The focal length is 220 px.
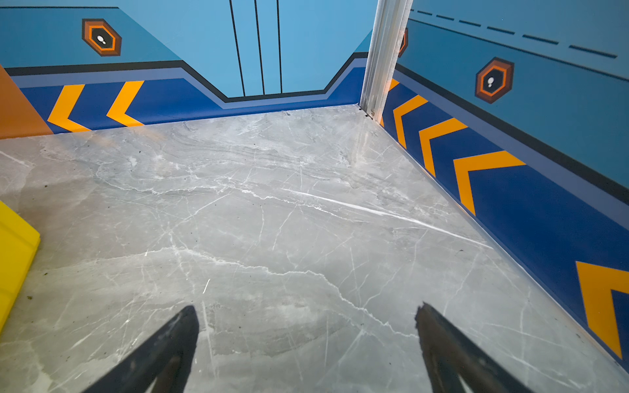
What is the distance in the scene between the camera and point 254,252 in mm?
214

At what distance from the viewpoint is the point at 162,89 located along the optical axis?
38.2 centimetres

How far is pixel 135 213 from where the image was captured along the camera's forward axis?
0.791 ft

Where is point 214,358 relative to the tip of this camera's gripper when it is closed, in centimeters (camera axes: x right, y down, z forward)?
(-6.7, 5.8, 6.0)

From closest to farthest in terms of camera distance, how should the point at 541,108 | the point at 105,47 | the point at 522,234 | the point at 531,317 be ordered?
the point at 531,317 → the point at 541,108 → the point at 522,234 → the point at 105,47

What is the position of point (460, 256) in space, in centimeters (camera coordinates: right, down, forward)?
(15.1, 5.9, 21.9)

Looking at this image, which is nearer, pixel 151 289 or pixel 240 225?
pixel 151 289

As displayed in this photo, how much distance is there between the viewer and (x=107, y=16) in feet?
1.01

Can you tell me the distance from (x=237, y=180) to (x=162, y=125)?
20.2cm

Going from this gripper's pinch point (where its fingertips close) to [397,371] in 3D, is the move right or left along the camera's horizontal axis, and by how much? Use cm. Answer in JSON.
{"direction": "right", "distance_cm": 6.2}

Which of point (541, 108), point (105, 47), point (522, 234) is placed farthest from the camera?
point (105, 47)

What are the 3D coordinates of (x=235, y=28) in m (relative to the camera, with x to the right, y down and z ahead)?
(-0.121, -0.253, 0.361)

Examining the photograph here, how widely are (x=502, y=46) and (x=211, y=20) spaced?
39.9 centimetres

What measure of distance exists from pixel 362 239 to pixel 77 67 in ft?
1.56

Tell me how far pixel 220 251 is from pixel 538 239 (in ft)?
1.14

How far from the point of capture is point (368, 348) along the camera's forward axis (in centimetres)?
16.3

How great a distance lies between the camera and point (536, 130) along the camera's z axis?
23.5 cm

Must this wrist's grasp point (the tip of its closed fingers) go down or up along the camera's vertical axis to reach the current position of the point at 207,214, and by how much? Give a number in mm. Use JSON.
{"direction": "up", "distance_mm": 29}

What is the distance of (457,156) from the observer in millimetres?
331

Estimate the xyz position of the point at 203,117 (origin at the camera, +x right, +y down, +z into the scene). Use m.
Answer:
(-0.205, -0.139, 0.429)

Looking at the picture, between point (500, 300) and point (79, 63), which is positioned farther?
point (79, 63)

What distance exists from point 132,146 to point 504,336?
0.47m

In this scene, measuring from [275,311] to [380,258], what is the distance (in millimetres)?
108

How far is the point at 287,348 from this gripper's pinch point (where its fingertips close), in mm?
87

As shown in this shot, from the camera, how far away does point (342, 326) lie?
0.17 meters

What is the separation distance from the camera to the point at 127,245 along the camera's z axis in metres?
0.21

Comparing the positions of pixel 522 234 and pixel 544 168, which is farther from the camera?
pixel 522 234
